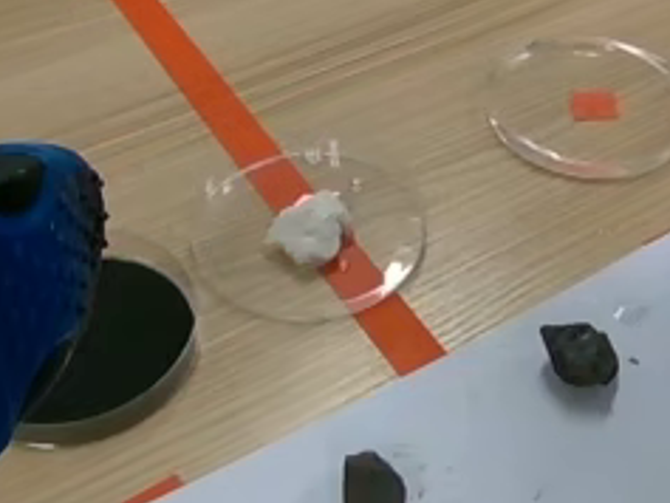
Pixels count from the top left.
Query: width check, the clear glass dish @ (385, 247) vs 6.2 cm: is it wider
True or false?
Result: true
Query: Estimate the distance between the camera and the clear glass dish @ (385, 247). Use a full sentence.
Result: Judging by eye, the clear glass dish @ (385, 247) is 43.9 cm from the camera.
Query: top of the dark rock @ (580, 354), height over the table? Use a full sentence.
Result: The top of the dark rock @ (580, 354) is 1.9 cm above the table.
